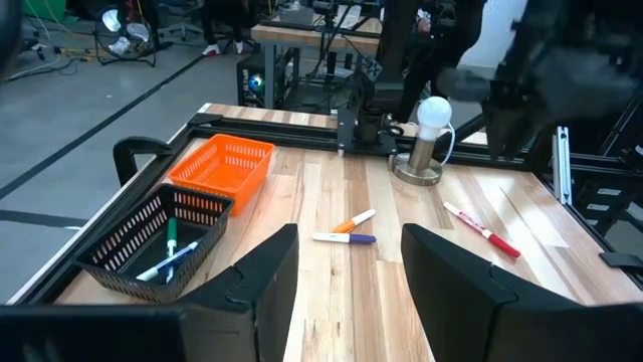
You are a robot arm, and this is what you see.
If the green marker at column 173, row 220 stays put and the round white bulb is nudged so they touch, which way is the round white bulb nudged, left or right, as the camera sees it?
left
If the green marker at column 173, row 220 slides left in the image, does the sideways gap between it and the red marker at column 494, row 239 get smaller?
no
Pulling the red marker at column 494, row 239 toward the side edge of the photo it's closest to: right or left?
right
